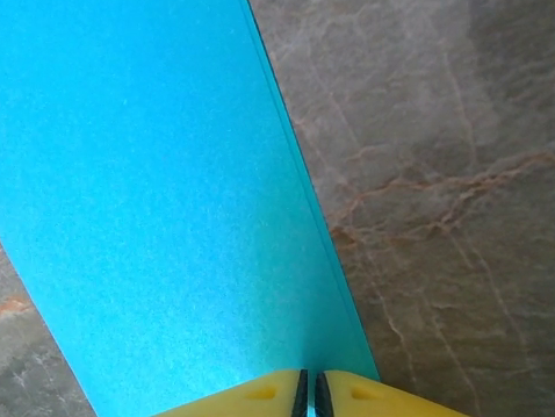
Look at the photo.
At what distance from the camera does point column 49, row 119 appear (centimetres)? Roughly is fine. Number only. 10
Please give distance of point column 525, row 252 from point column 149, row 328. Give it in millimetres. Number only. 86
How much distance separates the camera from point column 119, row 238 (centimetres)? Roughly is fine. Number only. 11
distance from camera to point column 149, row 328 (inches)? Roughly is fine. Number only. 4
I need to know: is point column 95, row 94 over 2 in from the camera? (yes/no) Yes
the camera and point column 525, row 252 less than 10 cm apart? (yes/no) Yes
